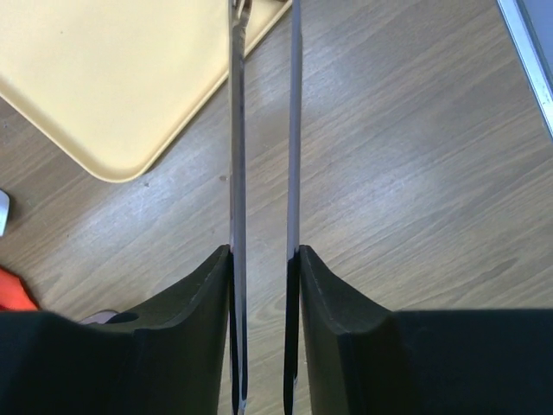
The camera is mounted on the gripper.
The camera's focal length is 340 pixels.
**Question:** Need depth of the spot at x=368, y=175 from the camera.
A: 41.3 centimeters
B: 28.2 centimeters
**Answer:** B

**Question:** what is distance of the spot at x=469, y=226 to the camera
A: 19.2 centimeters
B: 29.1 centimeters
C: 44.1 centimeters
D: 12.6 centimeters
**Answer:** B

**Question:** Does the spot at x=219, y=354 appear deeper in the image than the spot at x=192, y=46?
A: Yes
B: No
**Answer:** B

